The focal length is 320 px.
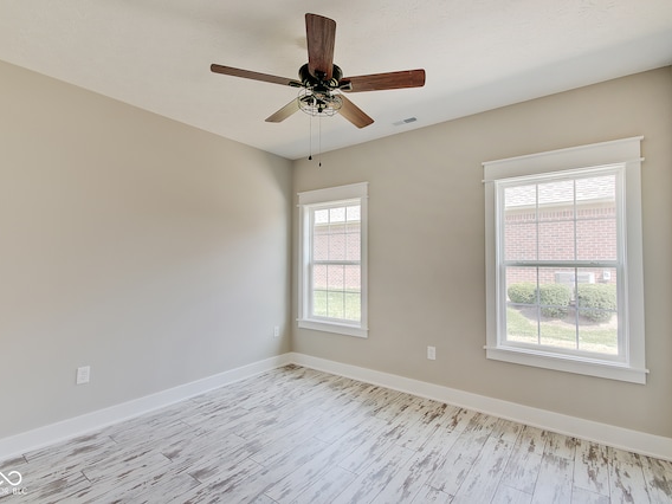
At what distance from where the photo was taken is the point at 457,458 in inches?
86.3

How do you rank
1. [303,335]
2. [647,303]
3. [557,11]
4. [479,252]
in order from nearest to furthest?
[557,11], [647,303], [479,252], [303,335]

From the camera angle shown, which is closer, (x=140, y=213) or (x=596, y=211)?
(x=596, y=211)

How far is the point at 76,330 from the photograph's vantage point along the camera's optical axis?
105 inches

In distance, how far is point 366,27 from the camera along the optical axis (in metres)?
1.93

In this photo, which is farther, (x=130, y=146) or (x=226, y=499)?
(x=130, y=146)

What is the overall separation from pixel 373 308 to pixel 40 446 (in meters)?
2.93

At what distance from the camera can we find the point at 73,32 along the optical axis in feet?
6.78

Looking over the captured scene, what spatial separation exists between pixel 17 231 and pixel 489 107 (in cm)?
388

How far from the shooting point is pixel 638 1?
1.65 m

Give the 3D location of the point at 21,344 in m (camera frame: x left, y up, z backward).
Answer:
(2.24, -0.67, -2.42)

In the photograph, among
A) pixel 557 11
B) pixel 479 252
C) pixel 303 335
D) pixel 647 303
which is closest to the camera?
pixel 557 11

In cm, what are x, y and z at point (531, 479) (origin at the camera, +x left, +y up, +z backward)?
(-123, -142, -195)

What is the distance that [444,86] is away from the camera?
100 inches

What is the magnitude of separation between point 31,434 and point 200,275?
5.51 ft

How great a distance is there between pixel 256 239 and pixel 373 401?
7.52 ft

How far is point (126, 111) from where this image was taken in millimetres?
2962

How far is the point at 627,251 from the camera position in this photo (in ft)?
7.40

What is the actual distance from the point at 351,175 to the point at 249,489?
10.2 feet

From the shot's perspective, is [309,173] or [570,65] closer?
[570,65]

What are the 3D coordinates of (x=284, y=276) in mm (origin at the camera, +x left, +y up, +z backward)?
(682, -327, -4380)

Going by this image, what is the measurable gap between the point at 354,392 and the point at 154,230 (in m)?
2.56

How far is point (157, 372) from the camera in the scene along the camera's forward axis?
10.2ft
